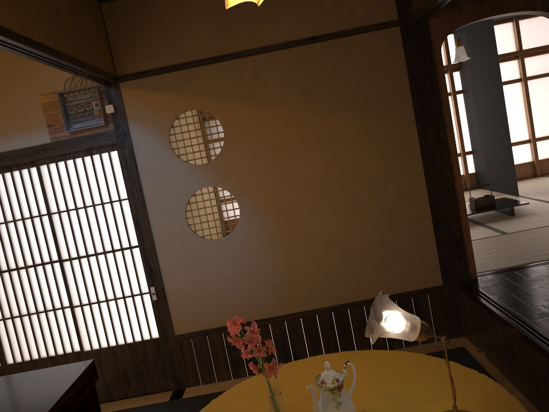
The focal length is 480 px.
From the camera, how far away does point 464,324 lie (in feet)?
12.2

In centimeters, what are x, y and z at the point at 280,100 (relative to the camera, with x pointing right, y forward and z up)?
(5, 358, 69)

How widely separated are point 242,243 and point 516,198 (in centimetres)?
447

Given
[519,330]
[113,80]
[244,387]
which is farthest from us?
[113,80]

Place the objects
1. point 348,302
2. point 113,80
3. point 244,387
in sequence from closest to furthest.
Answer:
point 244,387, point 113,80, point 348,302

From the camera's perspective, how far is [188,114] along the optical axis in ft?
22.6

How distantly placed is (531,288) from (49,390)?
3025 mm

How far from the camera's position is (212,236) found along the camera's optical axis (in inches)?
270

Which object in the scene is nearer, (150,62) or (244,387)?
(244,387)

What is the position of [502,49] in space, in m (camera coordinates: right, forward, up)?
(5.65, 11.80, 3.54)

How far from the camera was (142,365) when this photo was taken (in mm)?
3805

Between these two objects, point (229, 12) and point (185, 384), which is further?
point (185, 384)

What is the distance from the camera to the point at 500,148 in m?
6.79

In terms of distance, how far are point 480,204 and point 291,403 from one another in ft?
14.8

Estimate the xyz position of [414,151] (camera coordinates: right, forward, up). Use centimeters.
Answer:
(106, 361, 31)

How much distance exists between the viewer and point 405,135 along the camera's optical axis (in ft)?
11.8

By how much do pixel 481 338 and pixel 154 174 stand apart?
268 centimetres

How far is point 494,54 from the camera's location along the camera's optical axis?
6.44 meters

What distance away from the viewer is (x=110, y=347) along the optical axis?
3.79 metres

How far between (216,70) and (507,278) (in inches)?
106

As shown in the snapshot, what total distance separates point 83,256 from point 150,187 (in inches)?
30.3

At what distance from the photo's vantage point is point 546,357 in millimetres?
2475
